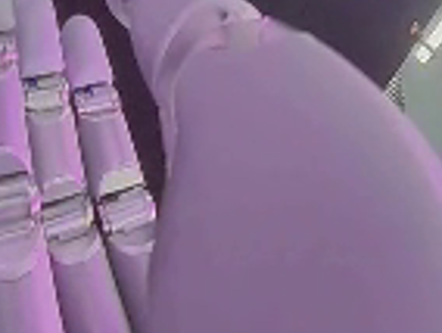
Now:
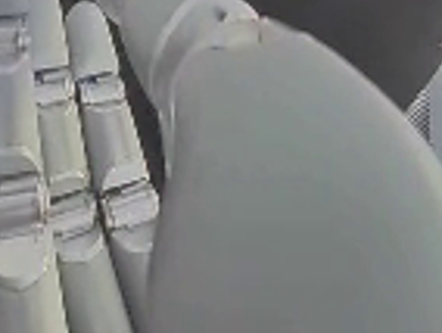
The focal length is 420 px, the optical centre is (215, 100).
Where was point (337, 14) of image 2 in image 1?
[305, 6]
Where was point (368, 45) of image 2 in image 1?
[338, 34]
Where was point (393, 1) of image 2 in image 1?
out of view
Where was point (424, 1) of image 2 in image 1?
out of view
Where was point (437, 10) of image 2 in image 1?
out of view
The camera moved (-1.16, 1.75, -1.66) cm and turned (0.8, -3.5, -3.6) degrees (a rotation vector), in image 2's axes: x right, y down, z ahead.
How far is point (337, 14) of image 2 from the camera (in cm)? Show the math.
Match in image 1: (305, 6)
Lens distortion: too large to triangulate
Depth by eye ≈ 104.8 cm
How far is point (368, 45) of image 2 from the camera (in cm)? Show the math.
Match in image 1: (338, 34)
Lens distortion: too large to triangulate
Depth by eye ≈ 108.2 cm
